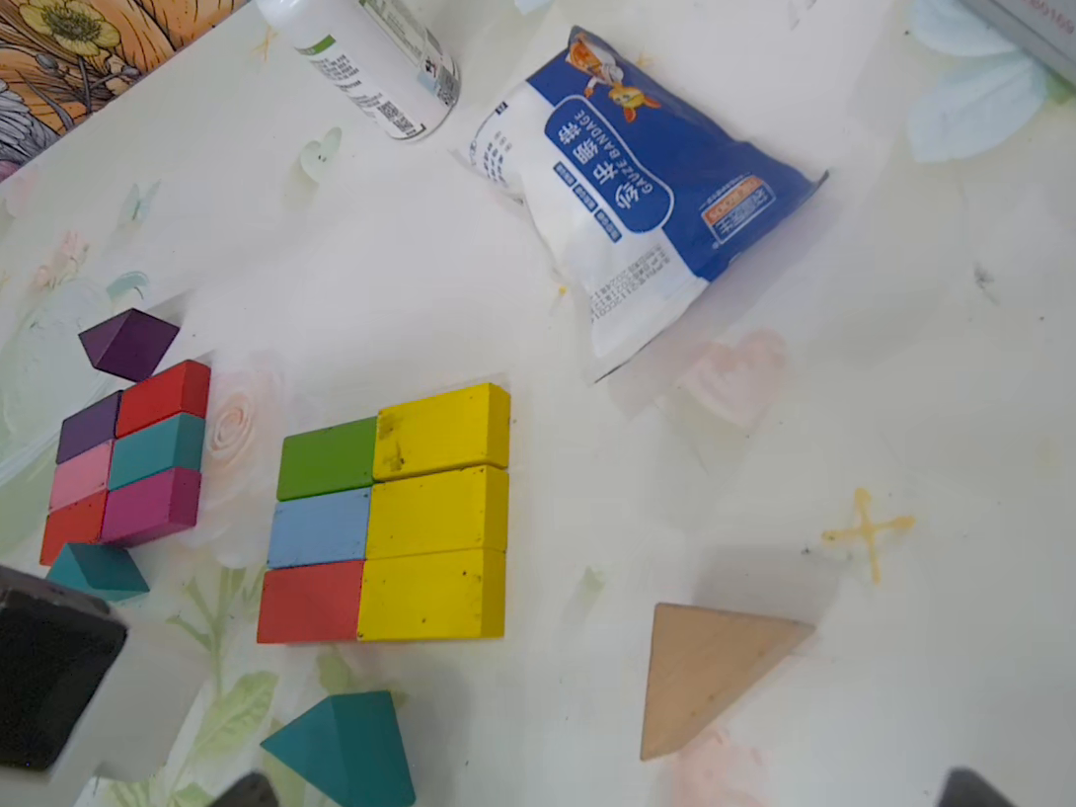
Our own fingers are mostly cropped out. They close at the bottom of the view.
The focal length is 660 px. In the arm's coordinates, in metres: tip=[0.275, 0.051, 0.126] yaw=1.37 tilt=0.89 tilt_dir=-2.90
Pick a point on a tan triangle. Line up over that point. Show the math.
Tan triangle: at (711, 652)
Going straight down, the gripper lands at: (798, 724)
Gap right in the picture: about -0.016 m
Gap up in the picture: about 0.018 m
Picture right, in the arm's axes = (cos(yaw), sin(yaw)) = (cos(1.37), sin(1.37)) = (0.199, 0.980)
Picture up, in the arm's axes = (-sin(yaw), cos(yaw)) = (-0.980, 0.199)
Move = gap right * picture right + gap up * picture up = -0.016 * (0.199, 0.980) + 0.018 * (-0.980, 0.199) = (-0.021, -0.012) m
Target = tip + move = (0.275, 0.051) + (-0.021, -0.012) = (0.254, 0.039) m
Length of the move = sqrt((-0.021)^2 + (-0.012)^2) = 0.024 m
Lined up already (within 0.02 m)? 0.024 >= 0.02, so no
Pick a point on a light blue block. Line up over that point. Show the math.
Light blue block: at (316, 524)
Going straight down, the gripper lands at: (798, 724)
Gap right in the picture: about -0.201 m
Gap up in the picture: about 0.066 m
Picture right, in the arm's axes = (cos(yaw), sin(yaw)) = (cos(1.37), sin(1.37)) = (0.199, 0.980)
Picture up, in the arm's axes = (-sin(yaw), cos(yaw)) = (-0.980, 0.199)
Move = gap right * picture right + gap up * picture up = -0.201 * (0.199, 0.980) + 0.066 * (-0.980, 0.199) = (-0.105, -0.184) m
Target = tip + move = (0.275, 0.051) + (-0.105, -0.184) = (0.170, -0.133) m
Length of the move = sqrt((-0.105)^2 + (-0.184)^2) = 0.212 m
Lined up already (within 0.02 m)? 0.212 >= 0.02, so no
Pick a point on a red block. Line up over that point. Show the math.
Red block: at (309, 599)
Going straight down, the gripper lands at: (798, 724)
Gap right in the picture: about -0.199 m
Gap up in the picture: about 0.037 m
Picture right, in the arm's axes = (cos(yaw), sin(yaw)) = (cos(1.37), sin(1.37)) = (0.199, 0.980)
Picture up, in the arm's axes = (-sin(yaw), cos(yaw)) = (-0.980, 0.199)
Move = gap right * picture right + gap up * picture up = -0.199 * (0.199, 0.980) + 0.037 * (-0.980, 0.199) = (-0.076, -0.188) m
Target = tip + move = (0.275, 0.051) + (-0.076, -0.188) = (0.199, -0.137) m
Length of the move = sqrt((-0.076)^2 + (-0.188)^2) = 0.203 m
Lined up already (within 0.02 m)? 0.203 >= 0.02, so no
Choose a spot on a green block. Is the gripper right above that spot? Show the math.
Green block: at (322, 458)
Going straight down, the gripper lands at: (798, 724)
Gap right in the picture: about -0.203 m
Gap up in the picture: about 0.094 m
Picture right, in the arm's axes = (cos(yaw), sin(yaw)) = (cos(1.37), sin(1.37)) = (0.199, 0.980)
Picture up, in the arm's axes = (-sin(yaw), cos(yaw)) = (-0.980, 0.199)
Move = gap right * picture right + gap up * picture up = -0.203 * (0.199, 0.980) + 0.094 * (-0.980, 0.199) = (-0.133, -0.180) m
Target = tip + move = (0.275, 0.051) + (-0.133, -0.180) = (0.142, -0.129) m
Length of the move = sqrt((-0.133)^2 + (-0.180)^2) = 0.224 m
Lined up (within 0.02 m)? 0.224 >= 0.02, so no
